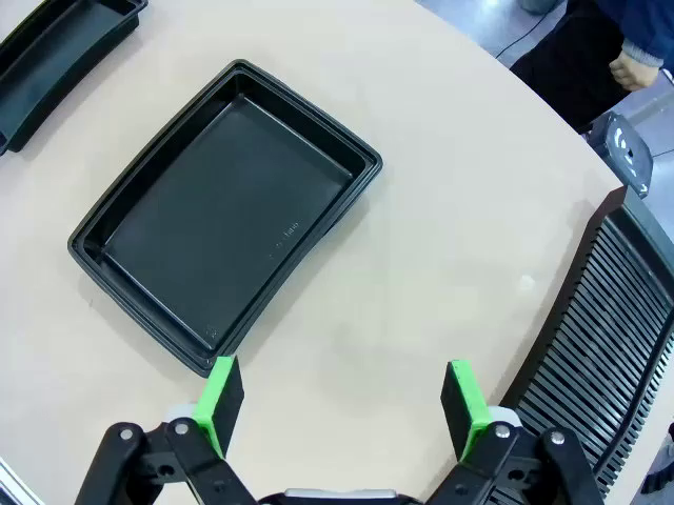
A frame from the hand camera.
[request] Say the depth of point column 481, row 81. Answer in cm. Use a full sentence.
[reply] Seen from the camera, point column 481, row 81 lies at a depth of 32.0 cm.
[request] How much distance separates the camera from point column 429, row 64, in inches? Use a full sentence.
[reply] In camera coordinates, point column 429, row 64 has a depth of 12.3 in.
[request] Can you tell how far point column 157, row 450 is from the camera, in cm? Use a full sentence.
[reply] The range from the camera to point column 157, row 450 is 8.6 cm.
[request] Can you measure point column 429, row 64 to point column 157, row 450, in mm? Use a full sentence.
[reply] The estimated distance from point column 157, row 450 to point column 429, row 64 is 356 mm.
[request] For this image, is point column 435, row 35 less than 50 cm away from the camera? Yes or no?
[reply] Yes.
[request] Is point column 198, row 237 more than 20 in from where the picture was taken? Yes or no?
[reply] No.
